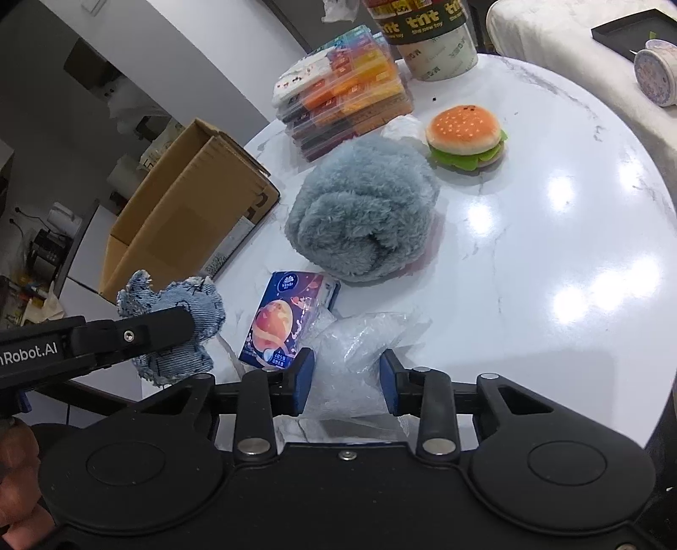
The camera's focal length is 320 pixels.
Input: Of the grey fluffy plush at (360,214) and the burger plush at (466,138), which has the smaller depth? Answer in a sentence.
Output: Comparing the grey fluffy plush at (360,214) with the burger plush at (466,138), the nearer to the camera is the grey fluffy plush.
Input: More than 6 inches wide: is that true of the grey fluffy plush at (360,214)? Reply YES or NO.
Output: NO
